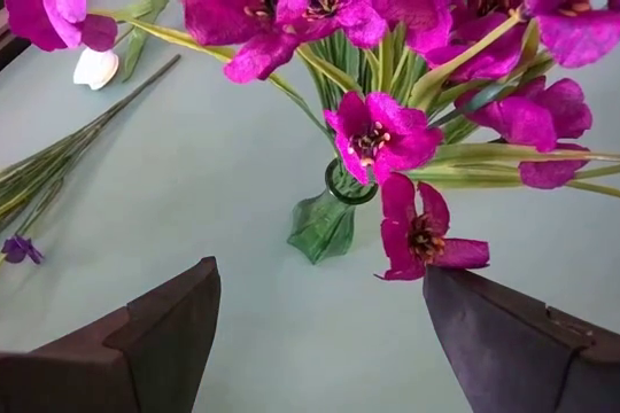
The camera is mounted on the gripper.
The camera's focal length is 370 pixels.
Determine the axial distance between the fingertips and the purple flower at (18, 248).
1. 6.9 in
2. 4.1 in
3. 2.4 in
1. 6.9 in

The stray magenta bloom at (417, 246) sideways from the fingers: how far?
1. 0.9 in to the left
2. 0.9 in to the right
2. 0.9 in to the right

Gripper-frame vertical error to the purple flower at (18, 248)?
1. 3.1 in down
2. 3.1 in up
1. 3.1 in down

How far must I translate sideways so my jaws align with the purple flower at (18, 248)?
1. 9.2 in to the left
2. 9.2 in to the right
1. 9.2 in to the left

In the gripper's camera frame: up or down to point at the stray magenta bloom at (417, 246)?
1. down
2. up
2. up

